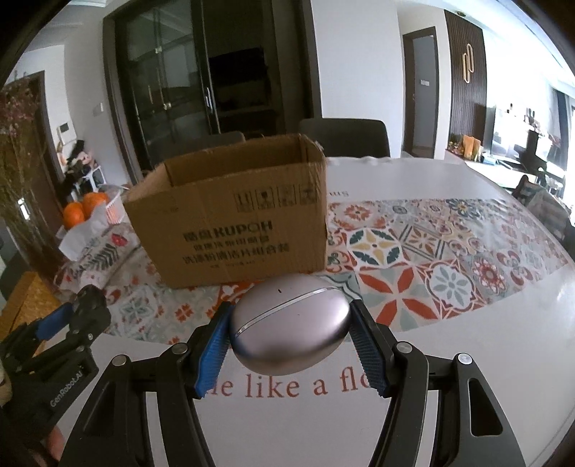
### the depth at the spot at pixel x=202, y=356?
Maybe 6.9 cm.

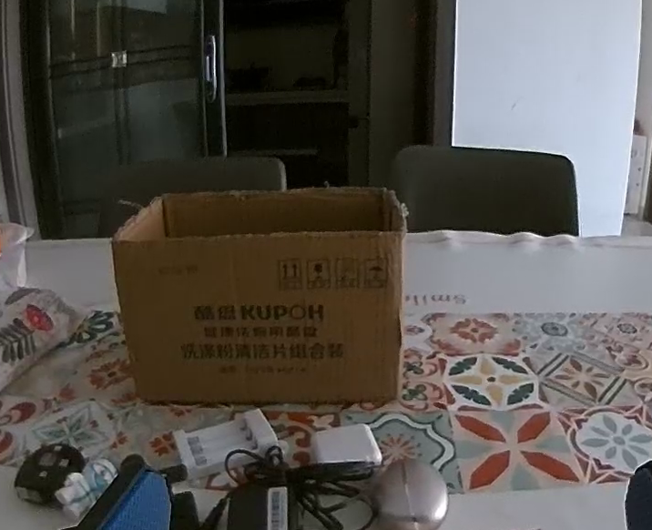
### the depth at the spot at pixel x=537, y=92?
Maybe 157.0 cm.

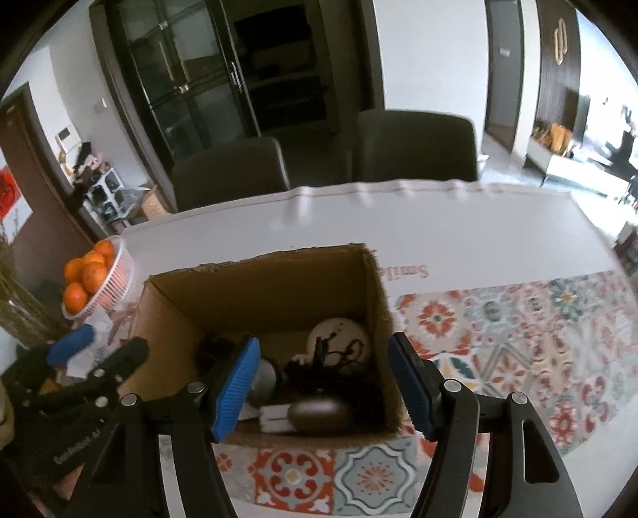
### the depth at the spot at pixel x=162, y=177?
Maybe 139.2 cm.

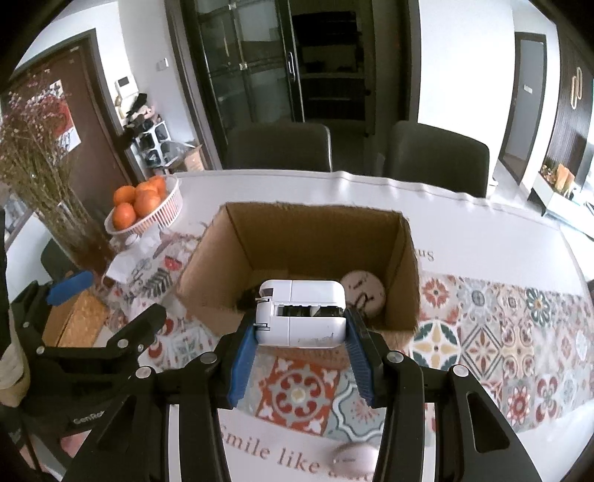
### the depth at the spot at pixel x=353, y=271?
Maybe 33.9 cm.

